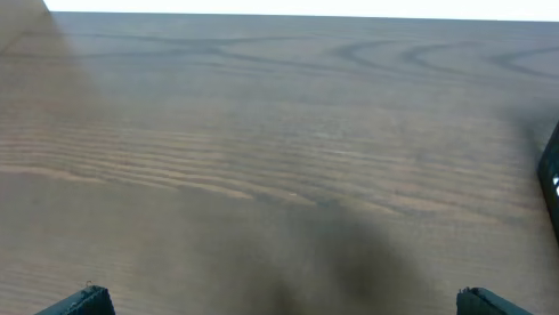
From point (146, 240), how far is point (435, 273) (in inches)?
9.78

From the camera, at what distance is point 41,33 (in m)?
0.602

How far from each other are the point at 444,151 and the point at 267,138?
184 millimetres

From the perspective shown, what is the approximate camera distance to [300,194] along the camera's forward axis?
35.3 cm

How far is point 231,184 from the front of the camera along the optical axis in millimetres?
367

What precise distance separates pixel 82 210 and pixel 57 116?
0.165 metres

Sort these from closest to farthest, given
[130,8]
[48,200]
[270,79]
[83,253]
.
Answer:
1. [83,253]
2. [48,200]
3. [270,79]
4. [130,8]

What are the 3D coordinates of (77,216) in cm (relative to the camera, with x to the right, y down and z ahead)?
(-19.6, 5.7, 35.4)

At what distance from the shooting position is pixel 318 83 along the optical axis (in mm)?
464

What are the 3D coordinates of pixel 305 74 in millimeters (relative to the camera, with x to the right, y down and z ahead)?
(32, -105, 478)

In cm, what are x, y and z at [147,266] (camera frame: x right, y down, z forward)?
(-11.3, 9.3, 31.3)

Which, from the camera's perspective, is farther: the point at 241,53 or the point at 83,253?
the point at 241,53

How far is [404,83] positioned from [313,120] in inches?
5.00

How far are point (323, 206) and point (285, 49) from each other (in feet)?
0.867

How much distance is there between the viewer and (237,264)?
1.013 ft

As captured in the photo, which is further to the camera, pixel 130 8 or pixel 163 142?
pixel 130 8

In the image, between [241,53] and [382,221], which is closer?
[382,221]

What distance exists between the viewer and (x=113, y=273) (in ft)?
1.021

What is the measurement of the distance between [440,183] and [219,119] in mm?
247

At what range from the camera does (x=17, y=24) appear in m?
0.598

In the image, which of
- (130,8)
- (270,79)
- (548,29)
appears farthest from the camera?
(130,8)

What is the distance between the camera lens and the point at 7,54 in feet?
1.864

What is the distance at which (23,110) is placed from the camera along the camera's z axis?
0.472 m
